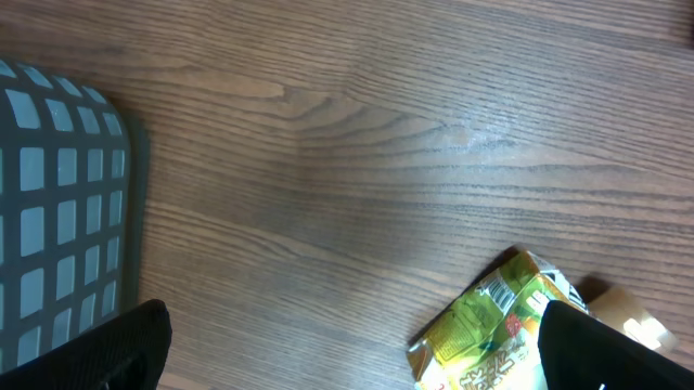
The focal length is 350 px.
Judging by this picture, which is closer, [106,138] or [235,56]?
[106,138]

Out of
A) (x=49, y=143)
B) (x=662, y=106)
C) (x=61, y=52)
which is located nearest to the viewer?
(x=49, y=143)

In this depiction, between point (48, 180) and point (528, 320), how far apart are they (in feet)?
1.03

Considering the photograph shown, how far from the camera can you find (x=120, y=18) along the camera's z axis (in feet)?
0.98

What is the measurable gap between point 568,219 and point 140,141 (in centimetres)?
36.5

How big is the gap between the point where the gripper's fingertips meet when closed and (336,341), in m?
0.24

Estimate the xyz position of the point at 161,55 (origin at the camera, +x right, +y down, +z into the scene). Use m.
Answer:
(-0.161, -0.121, 0.300)

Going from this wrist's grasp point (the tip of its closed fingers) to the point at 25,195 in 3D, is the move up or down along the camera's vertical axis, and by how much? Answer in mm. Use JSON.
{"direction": "up", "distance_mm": 34}

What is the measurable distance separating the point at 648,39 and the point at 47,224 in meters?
0.42

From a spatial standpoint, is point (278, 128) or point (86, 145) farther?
point (278, 128)

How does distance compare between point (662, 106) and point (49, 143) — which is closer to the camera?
point (49, 143)

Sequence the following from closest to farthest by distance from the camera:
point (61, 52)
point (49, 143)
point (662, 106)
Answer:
point (49, 143) < point (662, 106) < point (61, 52)

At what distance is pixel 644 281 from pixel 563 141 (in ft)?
0.42

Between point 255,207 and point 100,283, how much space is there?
0.414ft

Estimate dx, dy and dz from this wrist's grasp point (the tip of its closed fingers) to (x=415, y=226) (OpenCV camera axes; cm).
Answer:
(5.6, -0.9, 19.5)

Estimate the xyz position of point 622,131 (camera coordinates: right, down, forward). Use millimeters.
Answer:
(206, -49, 262)

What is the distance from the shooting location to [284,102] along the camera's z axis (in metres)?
0.29

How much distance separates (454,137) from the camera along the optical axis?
27.8 centimetres

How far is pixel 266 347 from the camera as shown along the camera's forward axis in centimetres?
32.2

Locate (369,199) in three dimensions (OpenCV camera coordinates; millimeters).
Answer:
(17, 3, 293)

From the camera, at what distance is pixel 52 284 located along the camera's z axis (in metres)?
0.21

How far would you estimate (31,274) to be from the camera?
0.652ft

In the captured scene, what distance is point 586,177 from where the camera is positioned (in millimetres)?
269

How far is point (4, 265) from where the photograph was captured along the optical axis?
0.18 m

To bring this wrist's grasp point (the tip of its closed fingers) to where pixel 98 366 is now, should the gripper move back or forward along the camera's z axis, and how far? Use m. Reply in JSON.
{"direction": "back", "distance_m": 0.025}

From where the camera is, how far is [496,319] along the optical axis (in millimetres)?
256

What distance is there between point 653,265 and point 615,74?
0.494 ft
